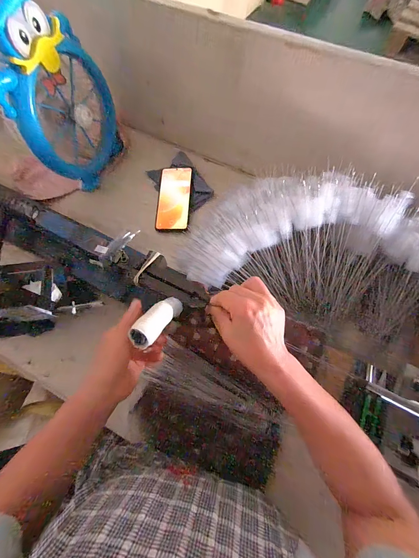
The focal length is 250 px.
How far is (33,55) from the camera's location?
39.1 centimetres

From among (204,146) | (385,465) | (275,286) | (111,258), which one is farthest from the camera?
(204,146)

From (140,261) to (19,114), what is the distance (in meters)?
0.335

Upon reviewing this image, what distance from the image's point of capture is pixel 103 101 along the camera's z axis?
54.9 cm

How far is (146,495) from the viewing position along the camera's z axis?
0.826 feet

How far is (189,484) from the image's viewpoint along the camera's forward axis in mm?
274

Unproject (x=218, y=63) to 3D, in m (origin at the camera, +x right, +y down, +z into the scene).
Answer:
(0.021, -0.492, 0.571)

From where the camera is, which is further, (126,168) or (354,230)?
(126,168)

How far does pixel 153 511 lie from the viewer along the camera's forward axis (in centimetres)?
23.7

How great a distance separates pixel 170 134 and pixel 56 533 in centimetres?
74.9

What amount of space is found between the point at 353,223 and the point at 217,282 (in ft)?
0.775

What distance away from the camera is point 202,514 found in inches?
9.50

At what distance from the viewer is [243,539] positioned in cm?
22.6

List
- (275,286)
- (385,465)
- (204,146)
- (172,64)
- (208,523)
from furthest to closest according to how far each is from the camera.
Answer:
(204,146) > (172,64) > (275,286) > (385,465) > (208,523)

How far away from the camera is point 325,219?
38.2 centimetres

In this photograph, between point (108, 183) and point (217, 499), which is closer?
point (217, 499)

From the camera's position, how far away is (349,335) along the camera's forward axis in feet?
1.535

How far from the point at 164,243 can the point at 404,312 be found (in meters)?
0.474

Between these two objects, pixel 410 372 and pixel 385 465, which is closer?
pixel 385 465

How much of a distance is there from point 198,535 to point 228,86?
789mm

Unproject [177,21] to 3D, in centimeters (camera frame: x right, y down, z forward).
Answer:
(-6.4, -52.6, 51.2)

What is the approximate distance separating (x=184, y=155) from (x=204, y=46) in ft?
0.720

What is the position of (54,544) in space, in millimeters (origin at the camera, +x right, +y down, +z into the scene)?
(-124, 212, 200)
